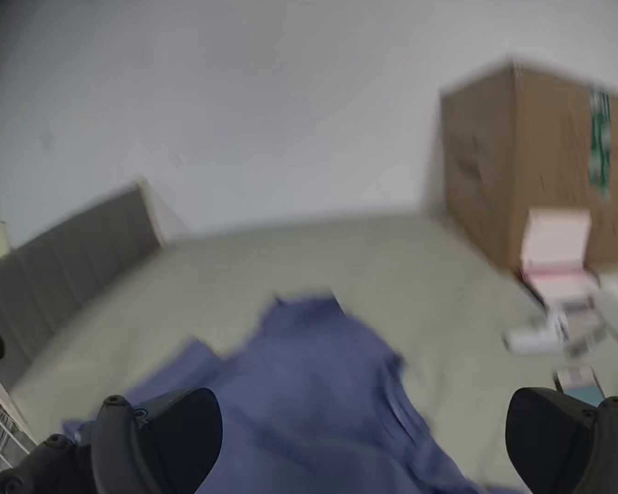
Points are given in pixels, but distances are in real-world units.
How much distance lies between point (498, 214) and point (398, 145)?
58.9 cm

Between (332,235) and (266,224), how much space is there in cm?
38.1

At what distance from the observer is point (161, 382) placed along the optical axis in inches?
16.15

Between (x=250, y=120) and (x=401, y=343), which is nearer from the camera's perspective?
(x=401, y=343)

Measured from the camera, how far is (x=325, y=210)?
1.19 meters

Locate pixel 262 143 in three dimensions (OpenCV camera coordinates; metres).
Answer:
(-0.216, -0.459, 1.116)

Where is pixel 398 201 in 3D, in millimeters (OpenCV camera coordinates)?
(386, -206, 1101)

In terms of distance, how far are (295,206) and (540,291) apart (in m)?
1.01

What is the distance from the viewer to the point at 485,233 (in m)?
0.63

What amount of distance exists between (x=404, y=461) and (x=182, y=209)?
1.44m

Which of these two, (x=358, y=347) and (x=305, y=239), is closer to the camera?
(x=358, y=347)

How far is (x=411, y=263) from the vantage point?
63.7 centimetres

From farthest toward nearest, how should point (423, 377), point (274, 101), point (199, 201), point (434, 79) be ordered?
point (199, 201) → point (274, 101) → point (434, 79) → point (423, 377)

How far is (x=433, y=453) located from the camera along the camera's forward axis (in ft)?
0.71

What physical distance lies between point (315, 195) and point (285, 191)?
140mm

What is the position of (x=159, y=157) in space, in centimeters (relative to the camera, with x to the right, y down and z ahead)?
(-80.8, -48.0, 123.4)

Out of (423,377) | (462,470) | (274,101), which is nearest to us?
(462,470)

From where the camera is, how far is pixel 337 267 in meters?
0.69

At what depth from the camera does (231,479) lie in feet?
0.77

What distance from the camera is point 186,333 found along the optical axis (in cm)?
54.8

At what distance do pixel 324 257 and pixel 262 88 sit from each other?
0.80 metres

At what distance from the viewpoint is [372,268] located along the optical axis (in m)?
0.65

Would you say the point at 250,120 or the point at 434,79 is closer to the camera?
the point at 434,79
